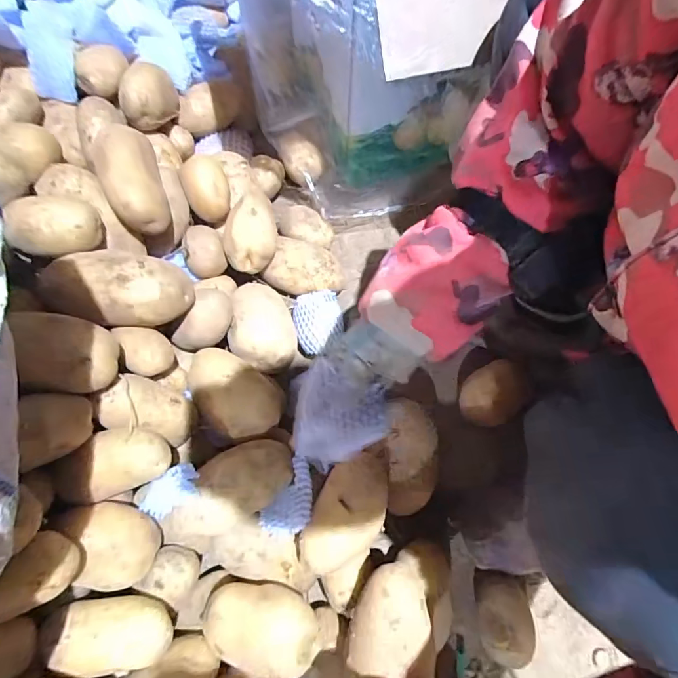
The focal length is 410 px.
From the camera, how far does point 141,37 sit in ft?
2.07

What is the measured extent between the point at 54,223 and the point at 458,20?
0.49 metres

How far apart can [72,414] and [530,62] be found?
47.4 centimetres

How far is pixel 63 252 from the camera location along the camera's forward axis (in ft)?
1.48

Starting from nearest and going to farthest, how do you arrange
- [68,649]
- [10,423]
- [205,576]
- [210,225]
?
[10,423] → [68,649] → [205,576] → [210,225]

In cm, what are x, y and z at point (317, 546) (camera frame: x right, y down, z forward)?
(-2.2, 20.5, 40.6)

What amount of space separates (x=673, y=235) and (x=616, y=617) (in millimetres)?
174

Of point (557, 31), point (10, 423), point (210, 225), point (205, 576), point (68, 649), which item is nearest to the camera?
point (10, 423)

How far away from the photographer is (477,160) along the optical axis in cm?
33.4

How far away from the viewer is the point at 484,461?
53.2cm

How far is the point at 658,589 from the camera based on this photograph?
0.560 ft

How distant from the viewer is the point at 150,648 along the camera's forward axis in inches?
15.09

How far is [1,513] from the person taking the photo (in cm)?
23.1

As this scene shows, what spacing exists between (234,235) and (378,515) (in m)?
0.39

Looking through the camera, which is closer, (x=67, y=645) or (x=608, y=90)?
(x=608, y=90)

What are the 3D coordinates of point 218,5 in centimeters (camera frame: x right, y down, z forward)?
(-23.8, -66.0, 81.4)

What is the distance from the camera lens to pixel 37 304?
46.5 cm

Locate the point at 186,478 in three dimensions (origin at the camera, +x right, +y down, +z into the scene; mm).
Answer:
(-146, 134, 395)

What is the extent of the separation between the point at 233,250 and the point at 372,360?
11.47 inches

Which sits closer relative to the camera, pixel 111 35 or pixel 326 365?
pixel 326 365

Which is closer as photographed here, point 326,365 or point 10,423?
point 10,423

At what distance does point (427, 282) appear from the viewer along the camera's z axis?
0.35 metres

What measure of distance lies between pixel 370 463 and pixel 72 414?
285 millimetres
